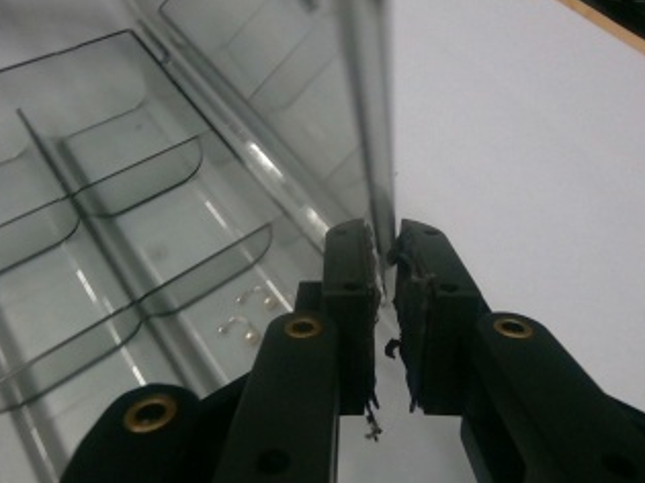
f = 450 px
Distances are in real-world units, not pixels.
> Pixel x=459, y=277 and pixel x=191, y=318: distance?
13.2 centimeters.
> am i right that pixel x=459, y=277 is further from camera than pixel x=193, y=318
No.
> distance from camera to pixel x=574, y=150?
25.4 centimeters.
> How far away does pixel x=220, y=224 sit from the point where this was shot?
20.8 centimeters.
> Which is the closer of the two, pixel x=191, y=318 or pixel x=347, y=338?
Pixel x=347, y=338.
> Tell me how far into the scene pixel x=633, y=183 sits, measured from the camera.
24.4 centimeters.
